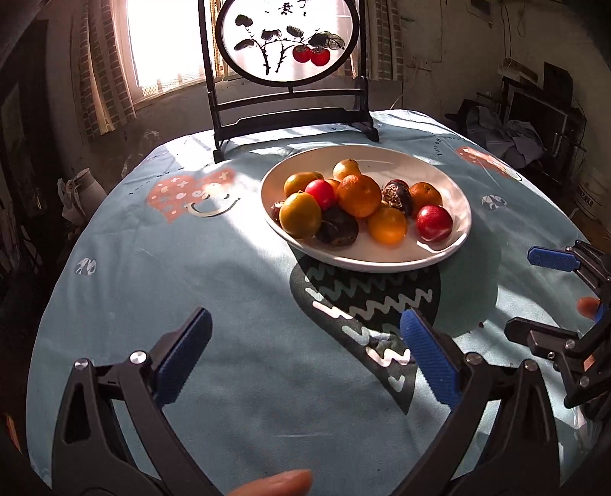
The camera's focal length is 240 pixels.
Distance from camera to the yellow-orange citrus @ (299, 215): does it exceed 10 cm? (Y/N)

Y

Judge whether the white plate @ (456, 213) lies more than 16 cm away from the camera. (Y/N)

Y

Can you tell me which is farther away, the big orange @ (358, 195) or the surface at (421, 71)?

The surface at (421, 71)

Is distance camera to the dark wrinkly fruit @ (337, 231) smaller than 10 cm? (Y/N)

N

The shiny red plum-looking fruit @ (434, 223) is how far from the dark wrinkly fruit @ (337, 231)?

Approx. 9.7 cm

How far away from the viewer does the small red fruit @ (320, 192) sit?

Approx. 22.8 cm

